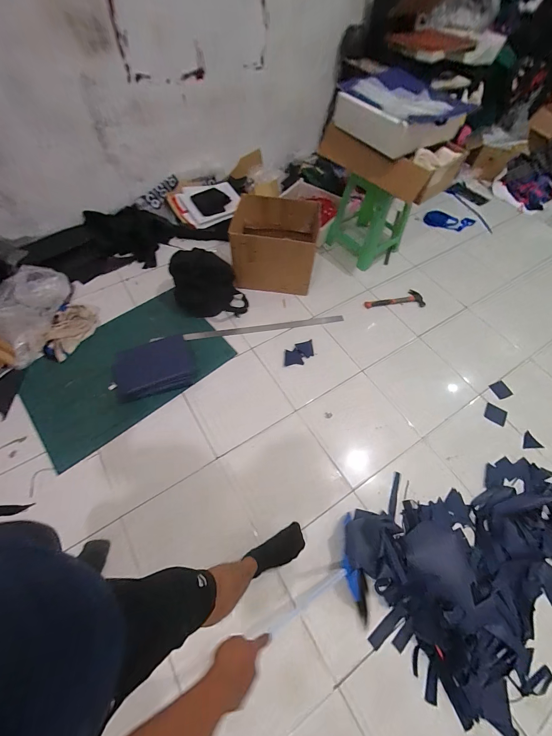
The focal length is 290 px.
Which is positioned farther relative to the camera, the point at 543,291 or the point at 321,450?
the point at 543,291

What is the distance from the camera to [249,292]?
5.333 ft

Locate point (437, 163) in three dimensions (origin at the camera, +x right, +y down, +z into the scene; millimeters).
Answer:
(682, -866, 1220)

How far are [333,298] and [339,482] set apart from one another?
99.2 cm

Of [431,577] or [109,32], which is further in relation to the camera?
[109,32]

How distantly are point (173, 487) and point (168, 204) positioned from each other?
1.698 metres

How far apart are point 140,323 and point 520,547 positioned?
1852mm

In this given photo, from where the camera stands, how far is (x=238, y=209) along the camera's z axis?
1.644 m

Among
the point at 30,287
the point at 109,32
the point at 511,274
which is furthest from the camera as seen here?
the point at 511,274

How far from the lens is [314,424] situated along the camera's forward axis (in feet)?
4.264

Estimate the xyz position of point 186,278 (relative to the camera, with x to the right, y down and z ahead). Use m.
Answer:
(-0.482, -0.482, 1.545)

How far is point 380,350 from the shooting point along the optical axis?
148.3 centimetres

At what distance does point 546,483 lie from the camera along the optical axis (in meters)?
1.131

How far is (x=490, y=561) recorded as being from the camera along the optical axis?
0.991 meters

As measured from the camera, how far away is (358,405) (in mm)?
1326

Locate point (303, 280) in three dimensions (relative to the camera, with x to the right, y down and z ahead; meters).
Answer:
(0.152, -0.475, 1.568)

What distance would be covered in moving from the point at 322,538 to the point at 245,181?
2.106 metres

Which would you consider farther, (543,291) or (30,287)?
(543,291)

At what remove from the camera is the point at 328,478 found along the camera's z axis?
1187mm

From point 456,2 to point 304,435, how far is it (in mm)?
2600

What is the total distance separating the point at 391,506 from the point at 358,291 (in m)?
1.157

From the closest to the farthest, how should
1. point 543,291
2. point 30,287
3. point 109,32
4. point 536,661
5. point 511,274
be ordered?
point 536,661, point 109,32, point 30,287, point 511,274, point 543,291

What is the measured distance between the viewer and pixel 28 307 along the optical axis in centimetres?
137.8
